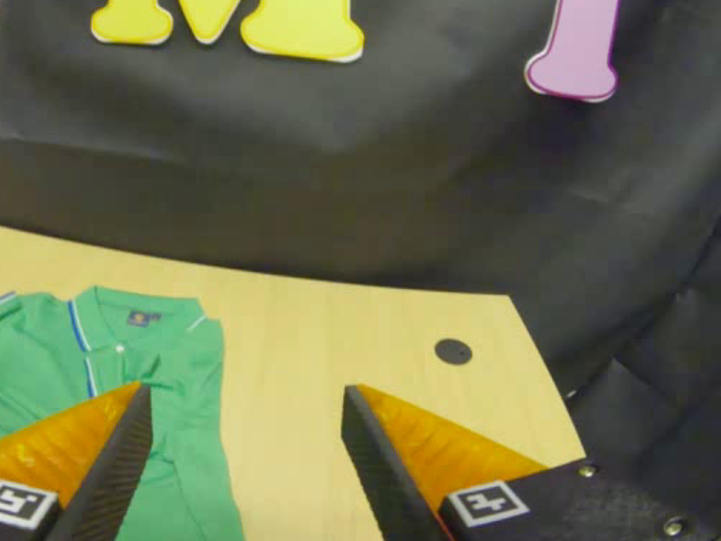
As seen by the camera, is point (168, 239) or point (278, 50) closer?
point (278, 50)

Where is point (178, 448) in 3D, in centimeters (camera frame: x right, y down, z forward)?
(-15.3, 19.4, 37.3)

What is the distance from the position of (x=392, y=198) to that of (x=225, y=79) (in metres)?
0.279

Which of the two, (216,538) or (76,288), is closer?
(216,538)

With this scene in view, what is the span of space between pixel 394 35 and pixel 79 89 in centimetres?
41.7

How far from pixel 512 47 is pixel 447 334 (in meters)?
0.428

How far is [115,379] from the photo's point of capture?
40.6 cm

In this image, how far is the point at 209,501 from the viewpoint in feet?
1.110

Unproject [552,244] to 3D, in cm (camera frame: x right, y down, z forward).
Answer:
(30.5, -3.3, 67.7)

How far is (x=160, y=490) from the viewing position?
13.10 inches

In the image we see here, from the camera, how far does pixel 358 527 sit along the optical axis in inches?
14.00

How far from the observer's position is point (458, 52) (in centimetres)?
49.4

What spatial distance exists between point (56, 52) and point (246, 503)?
2.090 feet

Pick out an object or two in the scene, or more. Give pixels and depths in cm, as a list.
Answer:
- shirt (166, 428): 38.7 cm

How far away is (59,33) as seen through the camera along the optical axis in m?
0.419

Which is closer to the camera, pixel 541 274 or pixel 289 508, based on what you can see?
pixel 289 508

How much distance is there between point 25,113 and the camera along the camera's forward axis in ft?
1.546

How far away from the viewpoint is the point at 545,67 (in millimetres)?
505
